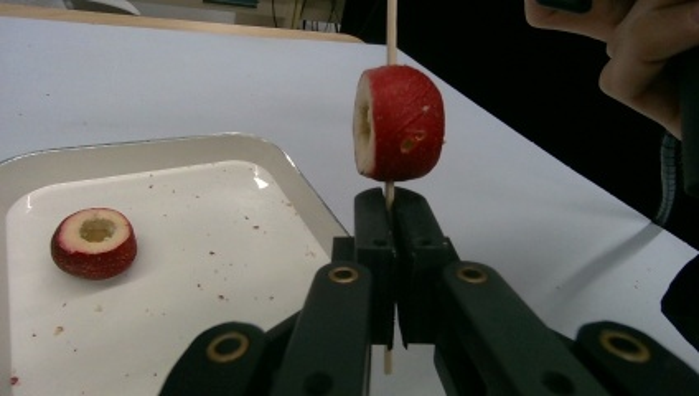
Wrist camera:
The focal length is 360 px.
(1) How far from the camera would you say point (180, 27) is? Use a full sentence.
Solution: Measured from the camera, point (180, 27) is 0.439 m away.
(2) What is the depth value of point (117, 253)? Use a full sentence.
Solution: In camera coordinates, point (117, 253) has a depth of 0.149 m.
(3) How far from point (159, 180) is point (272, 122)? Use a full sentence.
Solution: In the real scene, point (272, 122) and point (159, 180) are separated by 0.113 m, point to point.
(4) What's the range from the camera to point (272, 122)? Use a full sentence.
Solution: The range from the camera to point (272, 122) is 0.298 m.
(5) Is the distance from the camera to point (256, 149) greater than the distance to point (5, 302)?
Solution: yes
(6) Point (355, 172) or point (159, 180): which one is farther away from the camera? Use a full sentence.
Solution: Of point (355, 172) and point (159, 180), the one farther from the camera is point (355, 172).
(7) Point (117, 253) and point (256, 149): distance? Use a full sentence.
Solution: The straight-line distance between point (117, 253) and point (256, 149) is 0.114 m.
